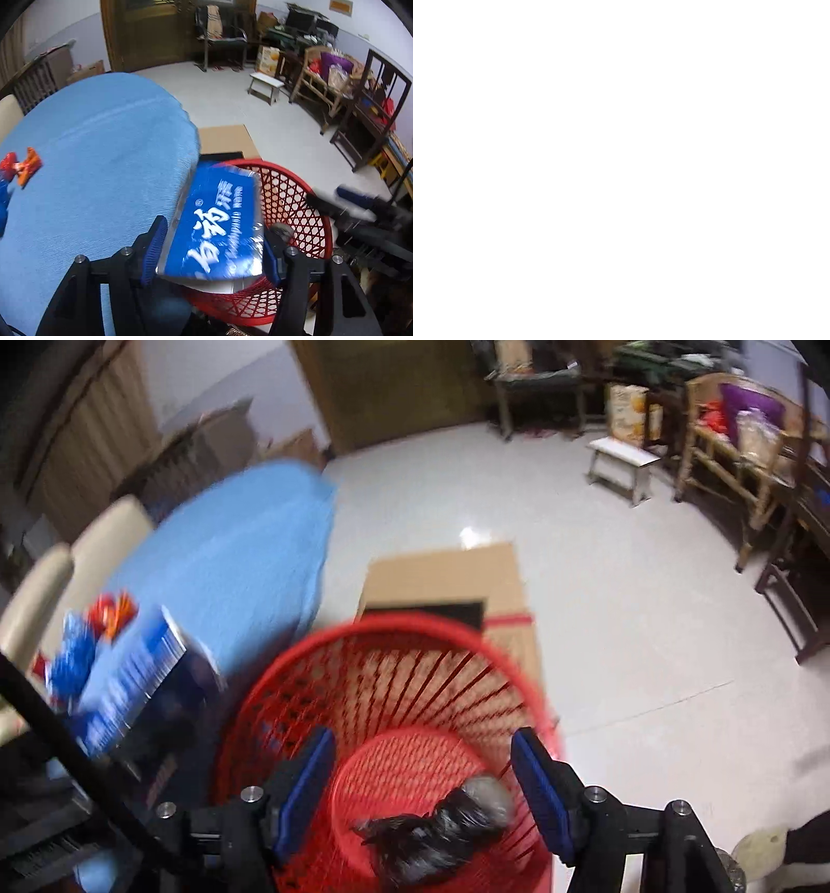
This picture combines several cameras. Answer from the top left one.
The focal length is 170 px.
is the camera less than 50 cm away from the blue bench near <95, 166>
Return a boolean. true
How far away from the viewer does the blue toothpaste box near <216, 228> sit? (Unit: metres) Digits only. 0.087
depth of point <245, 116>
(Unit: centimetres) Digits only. 129.5
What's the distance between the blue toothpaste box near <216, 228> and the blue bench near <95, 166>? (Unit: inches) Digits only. 7.5
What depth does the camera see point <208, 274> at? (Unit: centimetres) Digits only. 7.2
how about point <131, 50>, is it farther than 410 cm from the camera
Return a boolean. false
